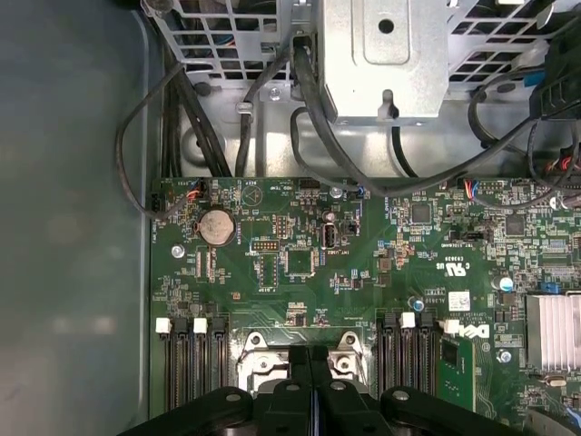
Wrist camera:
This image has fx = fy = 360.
lens-to-pixel (410, 109) distance = 13.8 cm
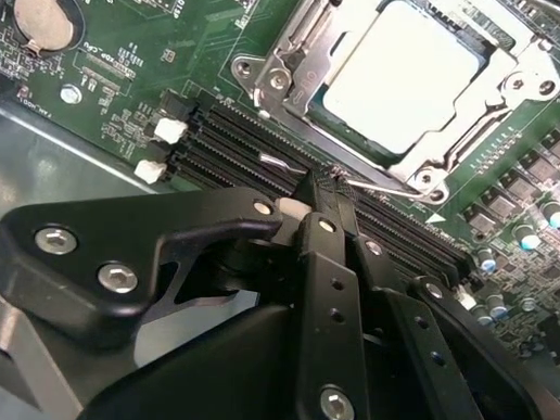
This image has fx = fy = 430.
lens-to-pixel (458, 61) distance = 14.3 cm
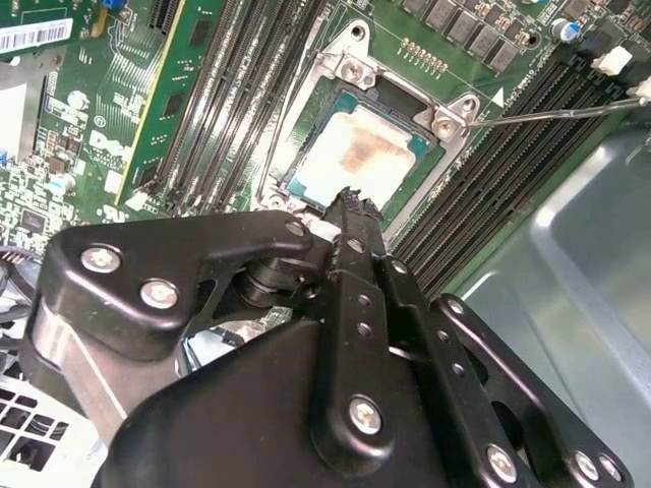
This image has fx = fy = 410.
lens-to-pixel (363, 26) distance = 15.5 cm
